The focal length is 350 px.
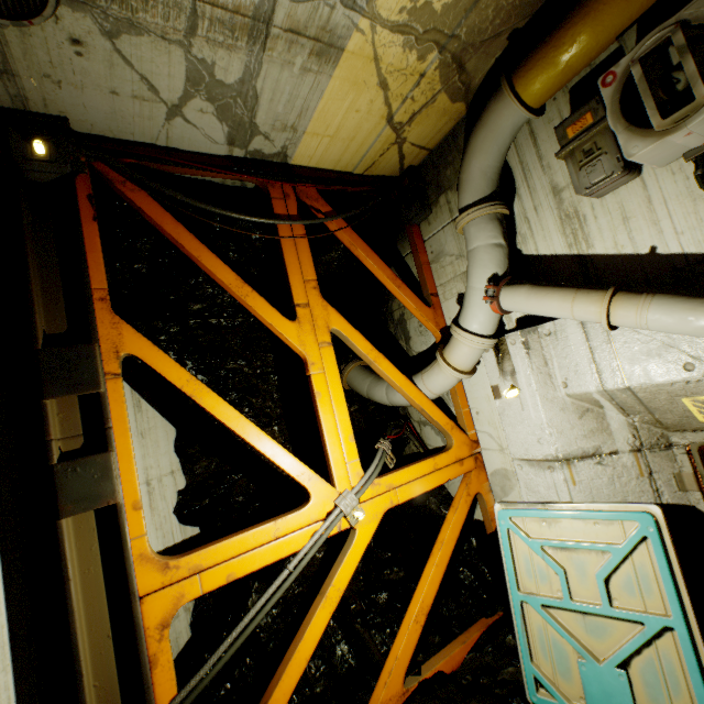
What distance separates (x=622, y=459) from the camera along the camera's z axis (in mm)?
3848

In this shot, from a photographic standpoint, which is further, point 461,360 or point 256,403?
point 256,403

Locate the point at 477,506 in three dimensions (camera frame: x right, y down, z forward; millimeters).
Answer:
(2071, 2542, 5789)

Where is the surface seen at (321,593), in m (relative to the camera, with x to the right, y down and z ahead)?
(-0.35, 2.75, 4.02)

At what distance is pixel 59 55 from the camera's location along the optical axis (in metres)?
3.02

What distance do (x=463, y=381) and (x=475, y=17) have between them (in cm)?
443

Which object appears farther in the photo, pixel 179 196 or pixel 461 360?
pixel 461 360

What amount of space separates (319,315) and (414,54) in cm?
307

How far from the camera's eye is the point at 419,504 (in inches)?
249

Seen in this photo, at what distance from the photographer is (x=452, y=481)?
20.4ft

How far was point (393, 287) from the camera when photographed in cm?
549

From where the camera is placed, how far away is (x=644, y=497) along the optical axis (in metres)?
3.77

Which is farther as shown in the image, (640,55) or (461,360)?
(461,360)

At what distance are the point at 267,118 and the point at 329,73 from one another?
88 centimetres

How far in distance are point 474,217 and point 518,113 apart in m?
1.09

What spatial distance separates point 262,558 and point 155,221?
3.88 metres

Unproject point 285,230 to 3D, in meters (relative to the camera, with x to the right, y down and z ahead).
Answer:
(-0.90, -1.64, 4.75)

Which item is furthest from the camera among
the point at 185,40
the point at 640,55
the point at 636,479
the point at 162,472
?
the point at 162,472

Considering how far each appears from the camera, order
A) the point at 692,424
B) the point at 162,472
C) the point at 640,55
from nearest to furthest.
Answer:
the point at 640,55, the point at 692,424, the point at 162,472

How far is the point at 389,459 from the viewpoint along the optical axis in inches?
195

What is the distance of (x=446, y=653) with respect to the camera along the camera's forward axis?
4.55 metres

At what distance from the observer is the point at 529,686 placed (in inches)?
146

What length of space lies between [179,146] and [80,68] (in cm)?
116
